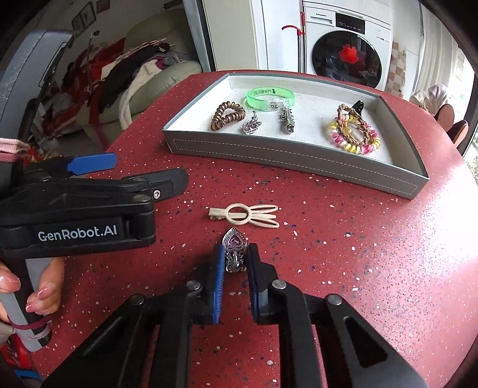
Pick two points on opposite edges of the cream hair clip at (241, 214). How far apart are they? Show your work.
Real size ≈ 5.4 cm
Endpoints: (208, 213), (276, 216)
Size in the image = √((276 - 208)² + (216 - 213)²) = 68 px
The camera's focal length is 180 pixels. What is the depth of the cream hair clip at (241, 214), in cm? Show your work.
Distance from the camera = focal length × real size / size in the image = 180 × 5.4 / 68 = 14.3 cm
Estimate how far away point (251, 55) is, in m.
0.746
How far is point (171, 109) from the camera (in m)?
0.303
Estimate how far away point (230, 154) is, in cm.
17.8
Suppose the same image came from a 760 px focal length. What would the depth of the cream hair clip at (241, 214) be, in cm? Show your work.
Distance from the camera = focal length × real size / size in the image = 760 × 5.4 / 68 = 60.4 cm
